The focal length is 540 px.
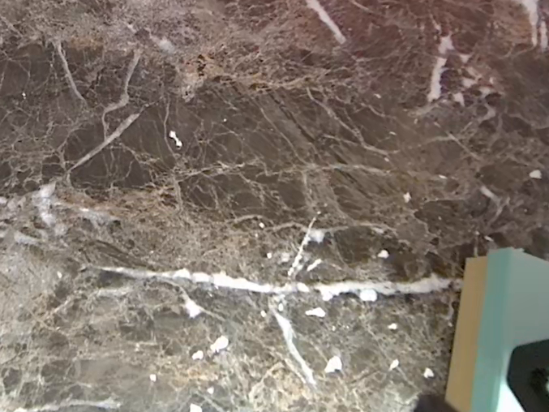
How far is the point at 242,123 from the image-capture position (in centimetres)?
29.4

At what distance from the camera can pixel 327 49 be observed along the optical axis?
1.028 ft

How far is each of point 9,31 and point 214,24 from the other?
0.114m

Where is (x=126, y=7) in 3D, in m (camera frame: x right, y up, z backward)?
(-0.082, 0.103, -0.284)

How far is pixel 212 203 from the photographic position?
28.4 centimetres

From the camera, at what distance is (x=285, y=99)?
0.303m

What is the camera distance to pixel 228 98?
0.294m

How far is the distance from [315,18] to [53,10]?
0.486ft

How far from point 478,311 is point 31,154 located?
22.7 cm

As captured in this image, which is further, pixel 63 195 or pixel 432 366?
pixel 432 366

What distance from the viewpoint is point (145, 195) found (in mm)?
275

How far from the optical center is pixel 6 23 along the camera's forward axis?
0.869ft

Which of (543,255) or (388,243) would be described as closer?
(388,243)

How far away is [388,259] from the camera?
30.5 cm

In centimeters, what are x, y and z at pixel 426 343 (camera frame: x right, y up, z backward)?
(6.8, -5.9, -30.4)

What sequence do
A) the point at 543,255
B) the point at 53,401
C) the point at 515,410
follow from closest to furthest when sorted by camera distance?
the point at 53,401 → the point at 515,410 → the point at 543,255

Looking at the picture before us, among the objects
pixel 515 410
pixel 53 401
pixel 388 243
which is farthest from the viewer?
pixel 388 243

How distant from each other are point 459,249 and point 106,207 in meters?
0.181

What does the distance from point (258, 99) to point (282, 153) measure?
0.030 metres

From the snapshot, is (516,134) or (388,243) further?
(516,134)

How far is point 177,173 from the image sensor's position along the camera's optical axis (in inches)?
11.07

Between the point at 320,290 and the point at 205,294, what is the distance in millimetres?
57

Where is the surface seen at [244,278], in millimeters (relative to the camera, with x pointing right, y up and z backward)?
(-18, -32, -284)
